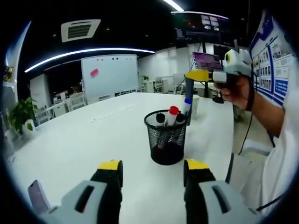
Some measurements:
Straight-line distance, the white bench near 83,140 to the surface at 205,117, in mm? Taking depth into account, the white bench near 83,140 and the surface at 205,117 are 514mm apart.
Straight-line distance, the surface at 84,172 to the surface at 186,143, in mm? Taking depth into account, the surface at 84,172 and the surface at 186,143 are 283mm apart.
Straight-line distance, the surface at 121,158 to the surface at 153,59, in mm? Taking depth into account, the surface at 121,158 and the surface at 153,59 are 6254mm apart.
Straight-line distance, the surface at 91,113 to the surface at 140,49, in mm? Taking depth into account, the surface at 91,113 and the surface at 140,49 are 5200mm apart.
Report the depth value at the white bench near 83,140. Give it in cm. The white bench near 83,140 is at a depth of 30.2cm.
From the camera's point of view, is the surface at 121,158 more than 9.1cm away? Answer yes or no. yes
